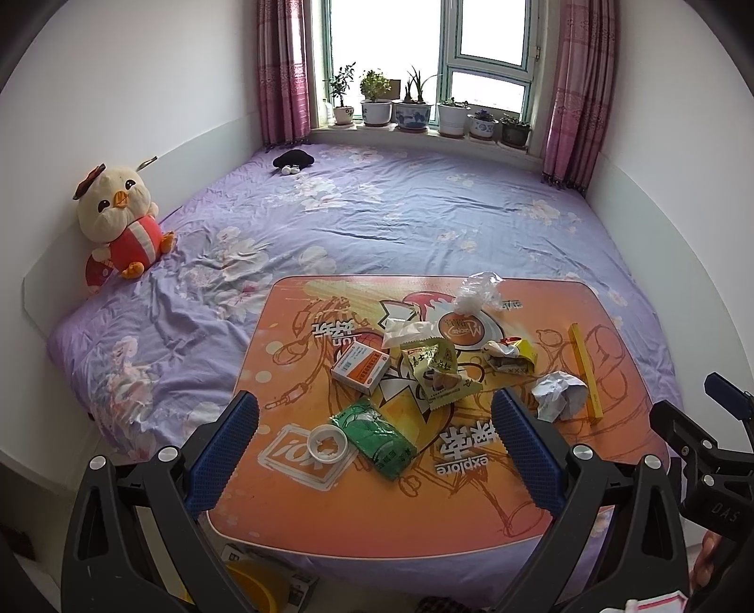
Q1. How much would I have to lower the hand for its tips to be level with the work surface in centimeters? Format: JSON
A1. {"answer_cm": 16.5}

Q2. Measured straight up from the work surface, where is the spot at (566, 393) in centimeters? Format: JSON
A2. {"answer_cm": 4.4}

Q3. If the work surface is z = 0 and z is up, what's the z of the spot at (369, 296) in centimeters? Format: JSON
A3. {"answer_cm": 0.0}

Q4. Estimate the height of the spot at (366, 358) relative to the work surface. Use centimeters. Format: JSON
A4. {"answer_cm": 1.8}

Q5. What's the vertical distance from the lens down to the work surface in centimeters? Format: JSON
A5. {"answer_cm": 28.2}

